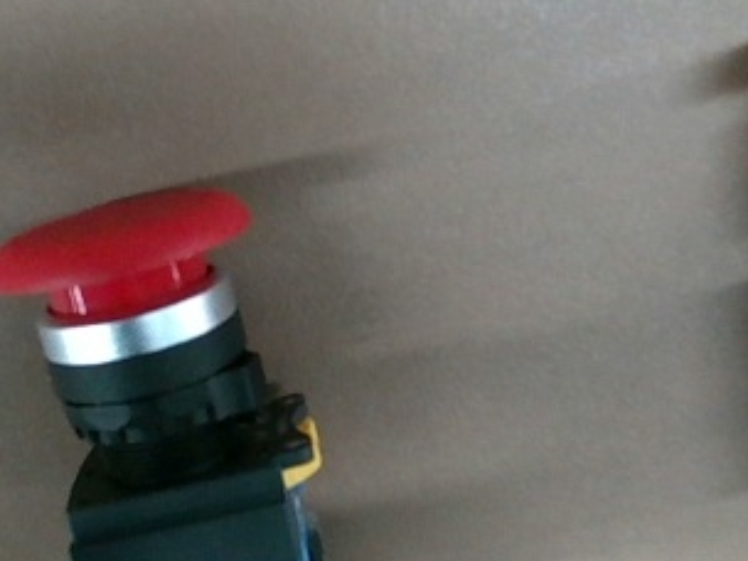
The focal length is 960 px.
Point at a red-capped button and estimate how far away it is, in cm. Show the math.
Location: (119, 259)
Endpoints: (15, 294), (249, 217)
Size in the image = √((249 - 15)² + (294 - 217)²) = 246 px
Actual size ≈ 3.5 cm
Depth = focal length · actual size / size in the image = 960 · 3.5 / 246 = 13.7 cm
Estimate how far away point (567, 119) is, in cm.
15.0
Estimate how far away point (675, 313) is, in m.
0.160
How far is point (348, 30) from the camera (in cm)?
14.7
